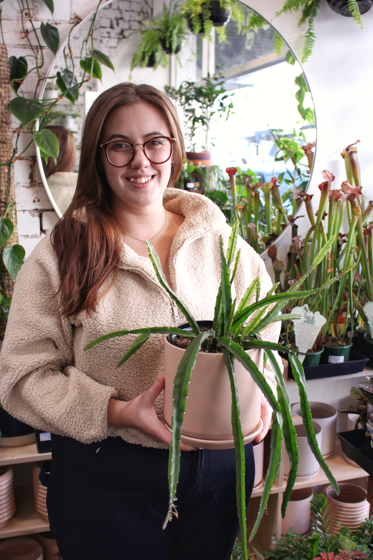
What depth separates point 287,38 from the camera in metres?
1.74

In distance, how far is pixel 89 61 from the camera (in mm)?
1526

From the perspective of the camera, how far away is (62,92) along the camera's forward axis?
1520 mm

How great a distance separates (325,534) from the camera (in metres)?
1.21

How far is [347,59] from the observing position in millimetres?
1795

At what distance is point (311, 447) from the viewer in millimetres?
586

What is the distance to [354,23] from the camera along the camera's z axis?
1779 mm

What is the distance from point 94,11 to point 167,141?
0.97 metres

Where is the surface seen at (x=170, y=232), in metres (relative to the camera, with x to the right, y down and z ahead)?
(-0.04, -0.12, 1.05)

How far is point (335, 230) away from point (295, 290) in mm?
1071

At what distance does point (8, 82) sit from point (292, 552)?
1.79 m

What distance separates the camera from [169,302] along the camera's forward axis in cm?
91

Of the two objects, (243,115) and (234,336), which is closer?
(234,336)

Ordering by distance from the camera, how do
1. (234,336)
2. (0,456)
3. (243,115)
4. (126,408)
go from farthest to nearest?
(243,115), (0,456), (126,408), (234,336)

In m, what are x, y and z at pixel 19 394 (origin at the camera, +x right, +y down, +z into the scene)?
(-0.35, 0.24, 0.89)

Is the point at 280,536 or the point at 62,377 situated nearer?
the point at 62,377

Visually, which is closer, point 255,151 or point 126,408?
point 126,408

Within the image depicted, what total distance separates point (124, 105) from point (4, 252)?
768 millimetres

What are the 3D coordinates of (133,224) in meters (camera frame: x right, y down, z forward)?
(-0.13, -0.13, 1.00)

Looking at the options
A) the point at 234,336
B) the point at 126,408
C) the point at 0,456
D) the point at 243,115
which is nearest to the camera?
the point at 234,336

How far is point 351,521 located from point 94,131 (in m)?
1.67

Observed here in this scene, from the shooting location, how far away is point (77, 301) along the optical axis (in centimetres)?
86

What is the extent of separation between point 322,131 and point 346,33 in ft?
1.34
